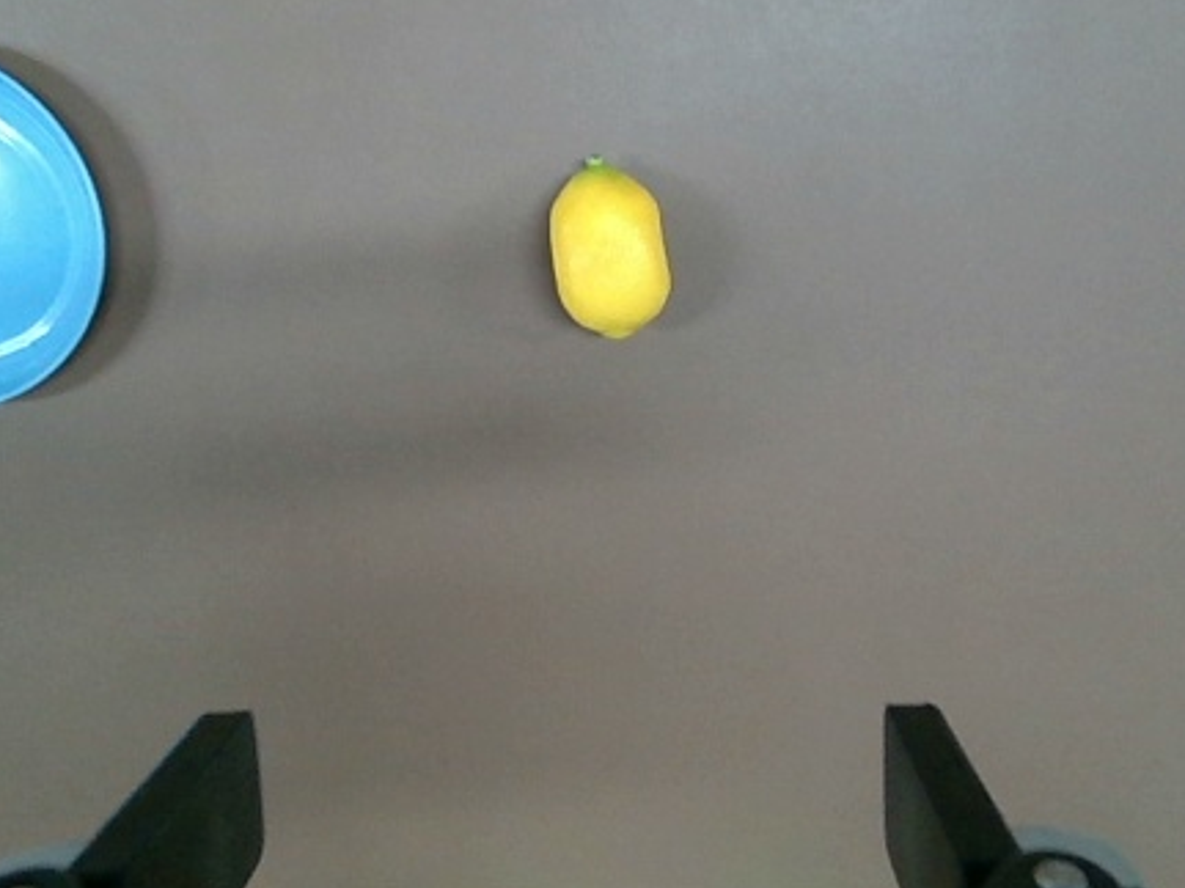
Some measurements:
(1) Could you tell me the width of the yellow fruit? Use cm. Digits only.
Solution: 5.4
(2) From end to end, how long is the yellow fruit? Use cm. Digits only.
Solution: 9.3
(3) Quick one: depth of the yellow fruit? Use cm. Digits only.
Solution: 52.4
